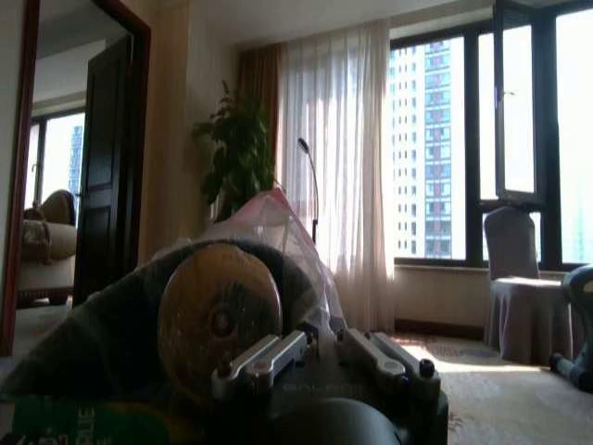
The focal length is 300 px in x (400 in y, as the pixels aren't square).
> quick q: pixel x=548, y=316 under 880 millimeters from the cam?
no
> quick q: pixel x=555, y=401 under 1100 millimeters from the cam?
no
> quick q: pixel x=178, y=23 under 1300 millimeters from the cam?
no
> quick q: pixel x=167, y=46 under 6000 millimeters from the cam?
yes
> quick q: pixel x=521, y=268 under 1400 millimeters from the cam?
no
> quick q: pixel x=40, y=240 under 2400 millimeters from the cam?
no
